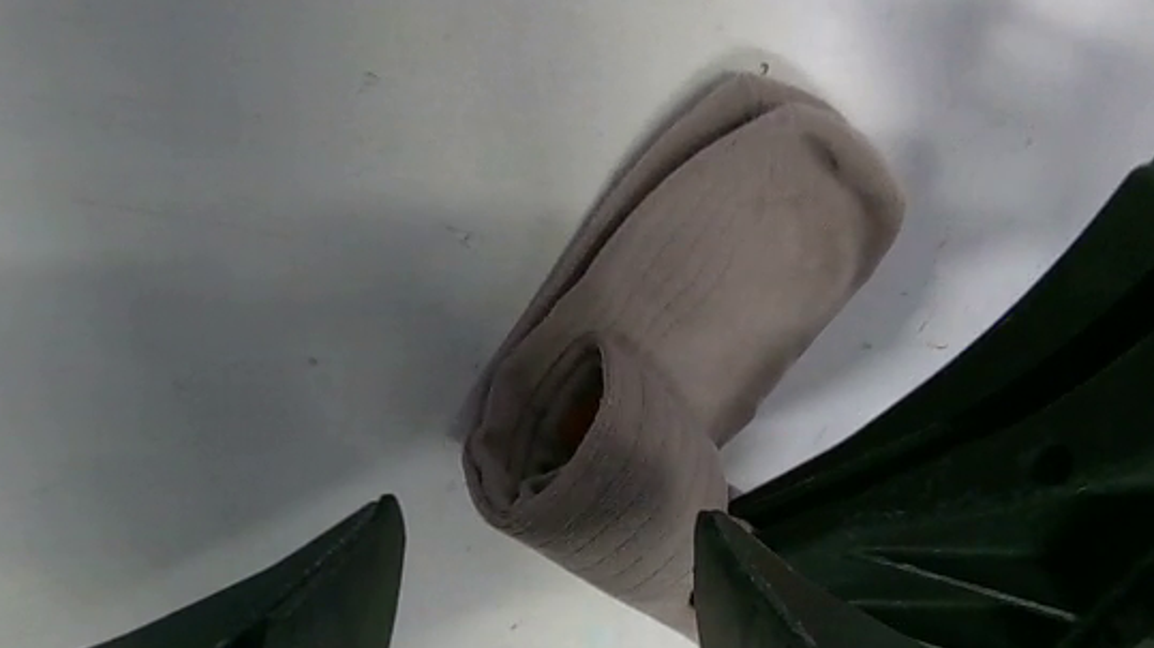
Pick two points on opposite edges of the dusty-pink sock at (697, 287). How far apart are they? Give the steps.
Physical span: about 11.6 cm
Endpoints: (560, 565), (797, 88)
Span in the image = sqrt((797 - 560)^2 + (565 - 88)^2) = 533 px
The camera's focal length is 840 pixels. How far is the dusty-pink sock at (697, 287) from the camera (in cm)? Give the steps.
Depth = focal length * physical span / span in the image = 840 * 11.6 / 533 = 18.3 cm
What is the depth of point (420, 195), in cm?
14.5
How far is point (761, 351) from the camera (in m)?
0.22
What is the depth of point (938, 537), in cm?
16.9
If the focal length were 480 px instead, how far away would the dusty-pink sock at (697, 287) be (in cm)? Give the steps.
Depth = focal length * physical span / span in the image = 480 * 11.6 / 533 = 10.4 cm
